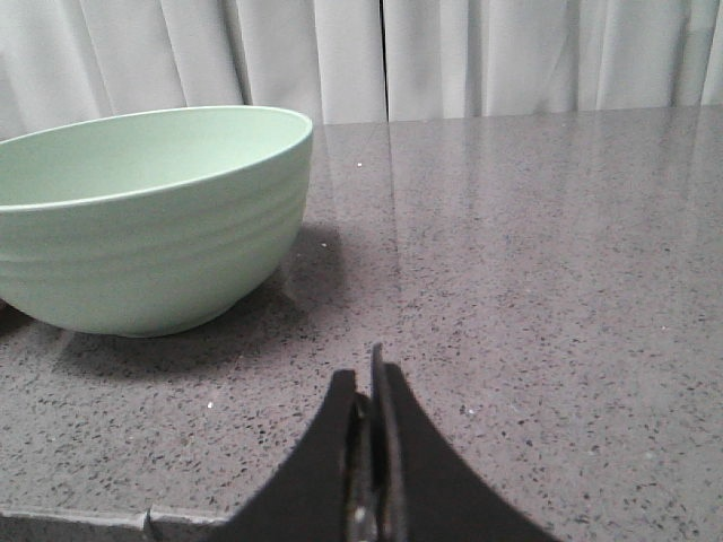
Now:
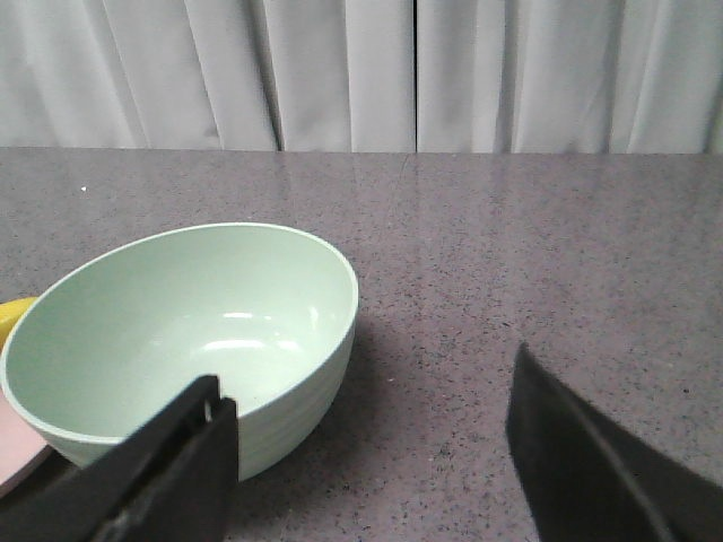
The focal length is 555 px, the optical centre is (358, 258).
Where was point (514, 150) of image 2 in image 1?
[485, 113]
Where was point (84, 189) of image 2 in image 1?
hidden
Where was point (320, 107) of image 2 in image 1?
[290, 80]
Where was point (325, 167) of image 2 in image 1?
hidden
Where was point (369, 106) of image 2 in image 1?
[339, 75]
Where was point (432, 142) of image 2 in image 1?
[403, 111]
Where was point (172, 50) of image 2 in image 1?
[142, 26]
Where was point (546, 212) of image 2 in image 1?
[517, 149]
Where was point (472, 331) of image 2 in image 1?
[443, 226]
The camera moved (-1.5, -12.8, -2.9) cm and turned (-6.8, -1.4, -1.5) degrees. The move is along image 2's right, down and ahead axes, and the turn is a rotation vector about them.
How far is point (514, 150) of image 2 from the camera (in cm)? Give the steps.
Match in image 1: (485, 113)
Lens distortion: small
Without the rotation = (485, 113) rotated by (6.8, 1.4, 1.5) degrees = (509, 43)
Disparity in y = 43 - 150 = -107 px
Pixels from centre = 43 - 258 = -215 px
Depth = (focal length × move down - pixels from centre × move ahead) / disparity = (555 × (-12.8) - (-215) × (-2.9)) / (-107) = (-7104 - 623.5) / (-107) = -7727.5 / (-107) = 72.2 cm
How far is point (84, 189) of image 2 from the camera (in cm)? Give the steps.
Match in image 1: hidden, so can't triangulate
Depth by eye ≈ 72.6 cm
